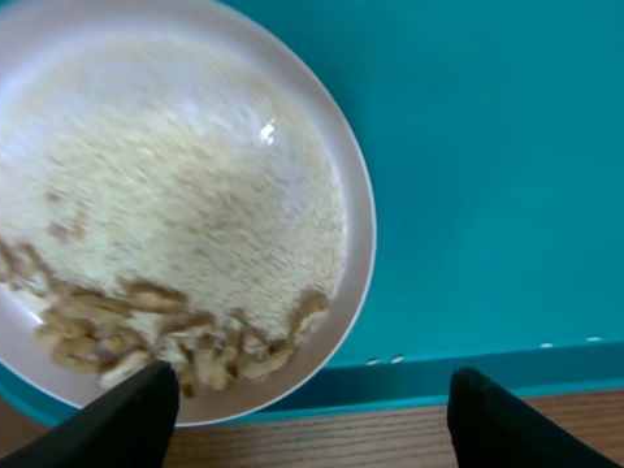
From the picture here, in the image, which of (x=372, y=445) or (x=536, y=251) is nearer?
(x=536, y=251)

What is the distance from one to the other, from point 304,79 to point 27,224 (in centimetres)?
13.4

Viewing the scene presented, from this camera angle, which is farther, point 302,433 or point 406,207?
point 302,433

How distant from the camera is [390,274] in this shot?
0.625ft

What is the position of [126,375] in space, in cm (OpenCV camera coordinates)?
(-8.7, 6.6, 19.8)

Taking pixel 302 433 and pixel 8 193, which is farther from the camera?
pixel 302 433

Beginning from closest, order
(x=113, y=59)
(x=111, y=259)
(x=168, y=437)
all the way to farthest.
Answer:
(x=168, y=437), (x=113, y=59), (x=111, y=259)

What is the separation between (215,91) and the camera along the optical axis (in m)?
0.161

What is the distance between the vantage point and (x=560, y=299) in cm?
19.3

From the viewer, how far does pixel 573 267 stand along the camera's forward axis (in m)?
0.188

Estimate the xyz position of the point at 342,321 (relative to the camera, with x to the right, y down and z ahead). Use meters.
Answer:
(0.013, 0.038, 0.185)

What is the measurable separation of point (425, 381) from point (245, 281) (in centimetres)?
9.8

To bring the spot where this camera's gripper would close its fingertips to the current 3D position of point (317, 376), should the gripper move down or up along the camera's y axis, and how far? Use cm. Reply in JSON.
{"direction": "down", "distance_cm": 3.6}

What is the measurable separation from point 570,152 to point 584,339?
93 mm

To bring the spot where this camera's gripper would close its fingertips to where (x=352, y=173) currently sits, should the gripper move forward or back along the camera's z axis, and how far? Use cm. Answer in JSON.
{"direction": "forward", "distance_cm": 6.7}

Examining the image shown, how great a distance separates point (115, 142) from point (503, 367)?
0.201 meters

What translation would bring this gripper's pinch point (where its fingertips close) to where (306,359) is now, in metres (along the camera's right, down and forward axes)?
(-0.002, 0.023, 0.096)

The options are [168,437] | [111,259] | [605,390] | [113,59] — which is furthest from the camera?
[605,390]

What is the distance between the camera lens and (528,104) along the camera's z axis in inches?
6.55

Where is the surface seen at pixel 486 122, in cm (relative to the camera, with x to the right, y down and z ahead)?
(7.0, -4.5, 16.9)

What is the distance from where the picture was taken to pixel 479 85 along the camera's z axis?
165 mm

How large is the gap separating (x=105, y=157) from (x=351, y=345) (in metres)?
0.136

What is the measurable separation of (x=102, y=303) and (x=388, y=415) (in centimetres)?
15.1

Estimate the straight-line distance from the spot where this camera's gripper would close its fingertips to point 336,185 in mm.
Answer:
91

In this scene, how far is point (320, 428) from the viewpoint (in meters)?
0.223

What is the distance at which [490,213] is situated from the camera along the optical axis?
18.0 centimetres

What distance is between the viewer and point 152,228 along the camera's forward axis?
0.177 meters
